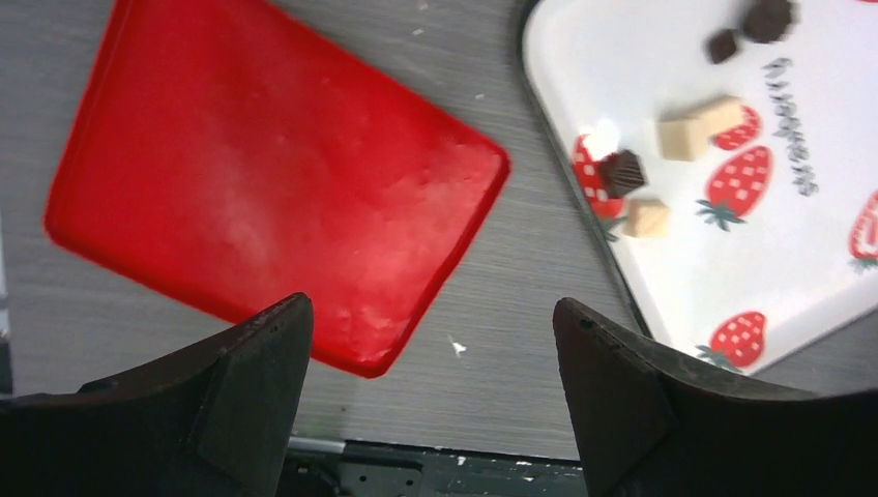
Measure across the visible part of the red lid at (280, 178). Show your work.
True size ≈ 26.0 cm
Endpoints: (86, 89), (460, 260)
Apparent size = sqrt((460 - 86)^2 + (260 - 89)^2) = 411 px
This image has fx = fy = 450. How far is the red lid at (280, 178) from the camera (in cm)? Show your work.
Depth = focal length * true size / apparent size = 450 * 26.0 / 411 = 28.5 cm
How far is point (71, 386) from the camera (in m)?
0.334
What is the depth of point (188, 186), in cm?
29.5
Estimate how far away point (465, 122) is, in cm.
30.1
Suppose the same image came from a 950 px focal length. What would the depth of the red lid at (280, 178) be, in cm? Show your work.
Depth = focal length * true size / apparent size = 950 * 26.0 / 411 = 60.1 cm
